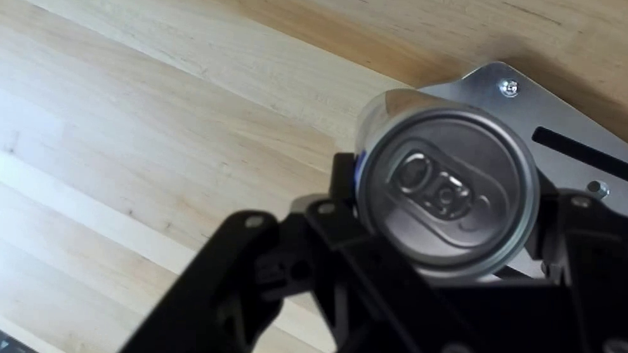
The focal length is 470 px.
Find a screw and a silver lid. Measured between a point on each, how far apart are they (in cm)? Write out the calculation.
Screw: at (508, 86), depth: about 34.9 cm
Silver lid: at (449, 175), depth: about 15.1 cm
Difference across the image: about 10.3 cm
Depth difference = 34.9 - 15.1 = 19.8 cm
Straight-line distance = sqrt(difference across the image^2 + depth difference^2) = sqrt(10.3^2 + 19.8^2) = 22.3 cm
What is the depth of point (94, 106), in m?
0.465
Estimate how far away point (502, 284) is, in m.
0.098
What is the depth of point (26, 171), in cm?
50.4
